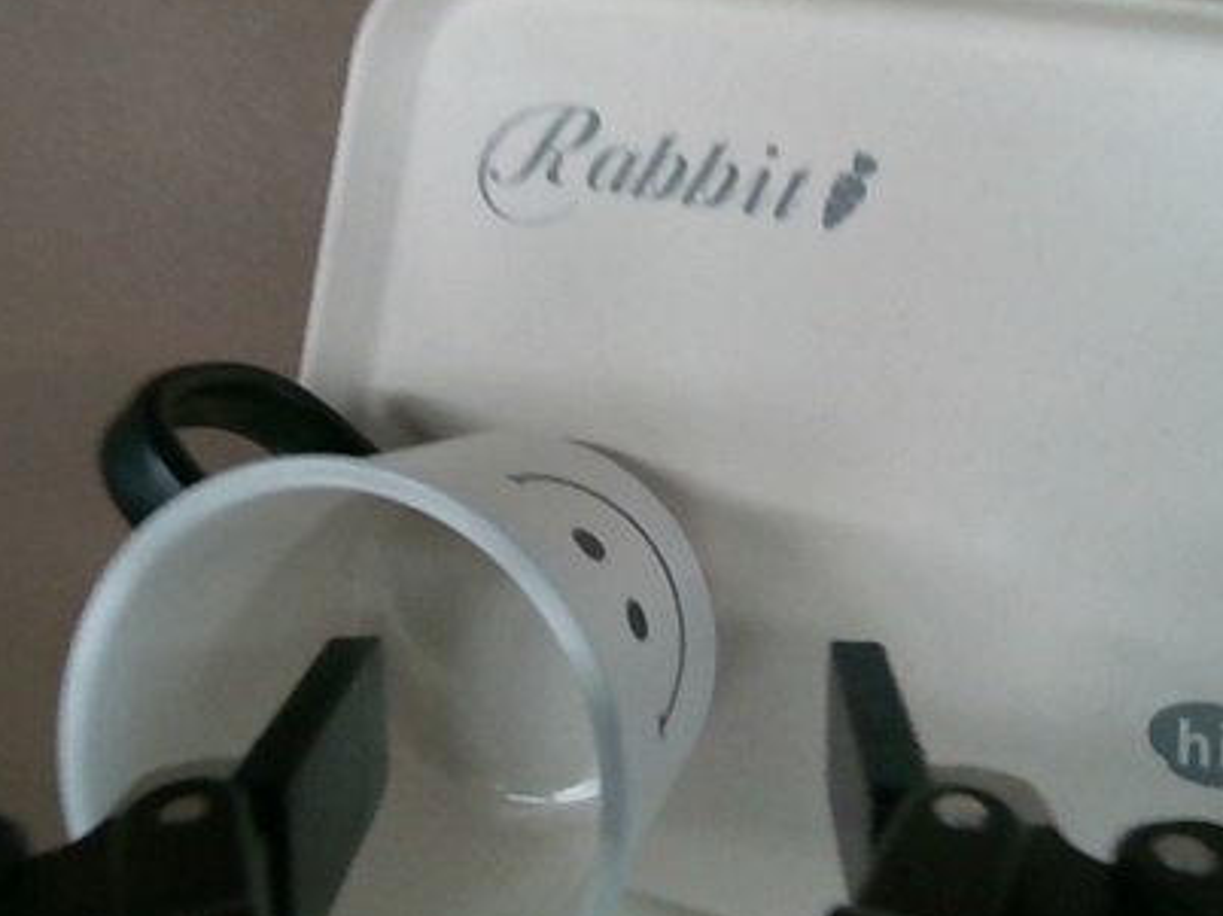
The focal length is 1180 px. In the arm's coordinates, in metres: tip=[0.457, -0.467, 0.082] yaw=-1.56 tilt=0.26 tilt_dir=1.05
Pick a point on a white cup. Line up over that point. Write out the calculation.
White cup: pixel (244, 567)
Where the gripper would land: (612, 724)
Error right in the picture ≈ -0.073 m
Error up in the picture ≈ 0.017 m
Picture right, in the arm's axes = (cos(yaw), sin(yaw)) = (cos(-1.56), sin(-1.56)) = (0.011, -1.000)
Picture up, in the arm's axes = (-sin(yaw), cos(yaw)) = (1.000, 0.011)
Move = error right * picture right + error up * picture up = -0.073 * (0.011, -1.000) + 0.017 * (1.000, 0.011) = (0.016, 0.073) m
Target = tip + move = (0.457, -0.467) + (0.016, 0.073) = (0.473, -0.394) m
Length of the move = sqrt(0.016^2 + 0.073^2) = 0.075 m
Lined up before moving (within 0.02 m)? 0.075 >= 0.02, so no
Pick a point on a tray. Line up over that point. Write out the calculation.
Tray: pixel (1148, 360)
Where the gripper would land: (612, 724)
Error right in the picture ≈ 0.086 m
Error up in the picture ≈ 0.050 m
Picture right, in the arm's axes = (cos(yaw), sin(yaw)) = (cos(-1.56), sin(-1.56)) = (0.011, -1.000)
Picture up, in the arm's axes = (-sin(yaw), cos(yaw)) = (1.000, 0.011)
Move = error right * picture right + error up * picture up = 0.086 * (0.011, -1.000) + 0.050 * (1.000, 0.011) = (0.051, -0.085) m
Target = tip + move = (0.457, -0.467) + (0.051, -0.085) = (0.508, -0.552) m
Length of the move = sqrt(0.051^2 + (-0.085)^2) = 0.099 m
Lined up before moving (within 0.02 m)? 0.099 >= 0.02, so no
